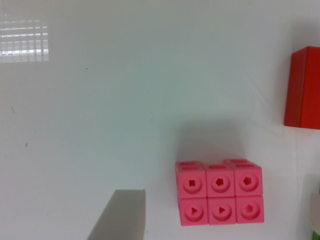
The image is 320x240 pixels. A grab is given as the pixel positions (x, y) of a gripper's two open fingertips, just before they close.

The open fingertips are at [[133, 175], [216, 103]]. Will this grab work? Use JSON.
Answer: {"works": false, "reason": "slips"}

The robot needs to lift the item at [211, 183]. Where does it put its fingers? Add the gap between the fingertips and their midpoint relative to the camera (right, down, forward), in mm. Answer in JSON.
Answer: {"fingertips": [[161, 188], [268, 180]], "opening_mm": 85, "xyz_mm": [43, 52, 245]}

